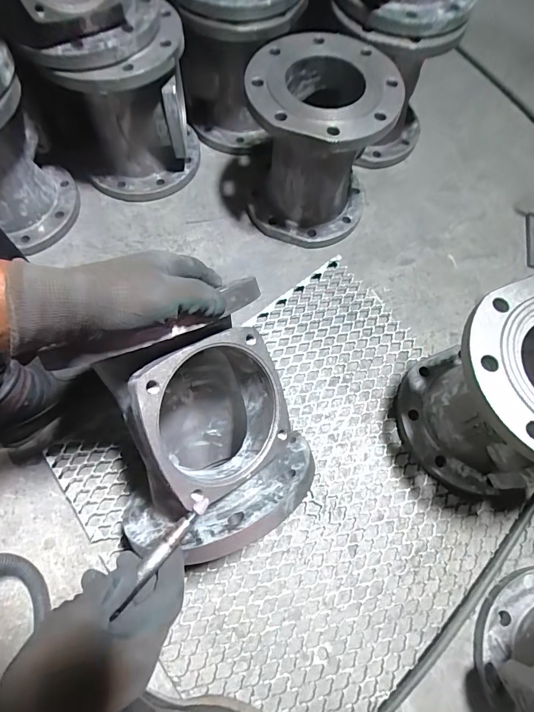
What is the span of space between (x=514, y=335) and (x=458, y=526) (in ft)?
1.061

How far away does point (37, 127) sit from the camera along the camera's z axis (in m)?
0.708

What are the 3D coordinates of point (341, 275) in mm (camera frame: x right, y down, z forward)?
(143, -155, 748)

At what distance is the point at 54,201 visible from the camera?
0.776m

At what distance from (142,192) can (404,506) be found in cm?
76.4

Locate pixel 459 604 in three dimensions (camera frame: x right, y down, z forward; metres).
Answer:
(0.273, 0.352, 0.552)

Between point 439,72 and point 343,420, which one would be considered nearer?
point 343,420

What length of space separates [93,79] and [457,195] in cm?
73.5

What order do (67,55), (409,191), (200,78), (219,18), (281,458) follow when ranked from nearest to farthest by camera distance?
(281,458), (67,55), (219,18), (200,78), (409,191)

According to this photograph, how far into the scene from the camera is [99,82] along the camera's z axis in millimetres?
583

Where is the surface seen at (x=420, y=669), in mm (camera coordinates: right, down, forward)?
(204, 417, 518)

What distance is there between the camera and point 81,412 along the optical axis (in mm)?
659

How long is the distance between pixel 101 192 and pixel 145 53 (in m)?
0.290

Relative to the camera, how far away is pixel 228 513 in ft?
1.369

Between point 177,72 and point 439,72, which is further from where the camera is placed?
point 439,72

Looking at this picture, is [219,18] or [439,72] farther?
[439,72]

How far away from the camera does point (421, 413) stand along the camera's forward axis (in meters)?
0.634

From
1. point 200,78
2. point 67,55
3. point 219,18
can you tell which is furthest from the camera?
point 200,78

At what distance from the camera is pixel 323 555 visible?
0.574 m

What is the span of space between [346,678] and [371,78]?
859 mm

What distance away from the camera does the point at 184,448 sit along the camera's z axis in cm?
54.5

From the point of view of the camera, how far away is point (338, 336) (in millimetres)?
714

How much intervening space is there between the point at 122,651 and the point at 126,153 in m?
0.786
